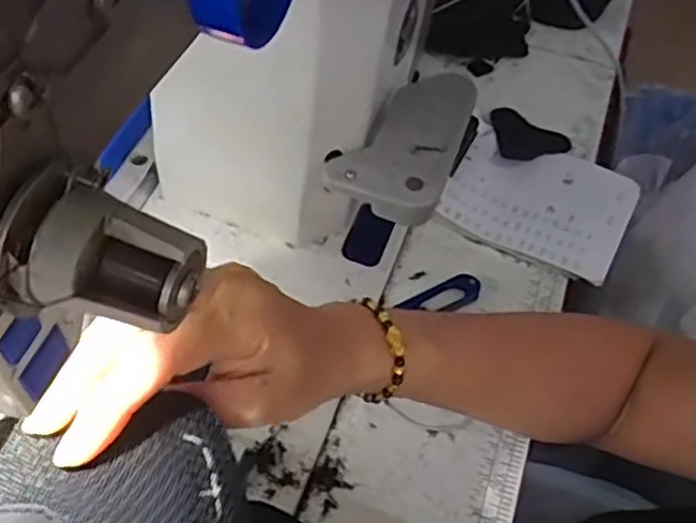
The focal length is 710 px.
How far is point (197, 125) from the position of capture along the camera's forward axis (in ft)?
1.34

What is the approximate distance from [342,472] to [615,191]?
0.28 m

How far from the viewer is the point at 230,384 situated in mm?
260

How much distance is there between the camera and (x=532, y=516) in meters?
0.59

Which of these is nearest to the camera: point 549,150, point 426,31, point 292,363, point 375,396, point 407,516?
point 292,363

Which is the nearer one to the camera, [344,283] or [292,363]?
[292,363]

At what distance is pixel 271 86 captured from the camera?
0.38m

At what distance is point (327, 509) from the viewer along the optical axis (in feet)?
1.31

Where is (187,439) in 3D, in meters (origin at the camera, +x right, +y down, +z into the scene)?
(-0.055, 0.061, 0.242)

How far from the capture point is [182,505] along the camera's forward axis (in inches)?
9.33

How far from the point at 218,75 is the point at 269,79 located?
0.03m

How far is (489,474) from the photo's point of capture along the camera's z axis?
40.9cm

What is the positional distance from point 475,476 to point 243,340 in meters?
0.22

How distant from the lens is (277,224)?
0.48 meters

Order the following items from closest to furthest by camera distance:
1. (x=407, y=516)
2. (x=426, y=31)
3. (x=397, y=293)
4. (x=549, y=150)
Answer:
(x=407, y=516)
(x=397, y=293)
(x=549, y=150)
(x=426, y=31)

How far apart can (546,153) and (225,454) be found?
368mm

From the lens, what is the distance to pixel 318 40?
0.35 meters

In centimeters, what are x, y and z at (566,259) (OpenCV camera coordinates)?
(14.9, -0.1, 47.9)

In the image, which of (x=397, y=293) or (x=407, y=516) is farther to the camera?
(x=397, y=293)

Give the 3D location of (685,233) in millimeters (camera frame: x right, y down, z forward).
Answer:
(256, -22, 535)

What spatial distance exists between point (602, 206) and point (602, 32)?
0.573 ft

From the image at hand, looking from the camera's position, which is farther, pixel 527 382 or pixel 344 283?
pixel 344 283

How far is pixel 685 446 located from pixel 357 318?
189mm
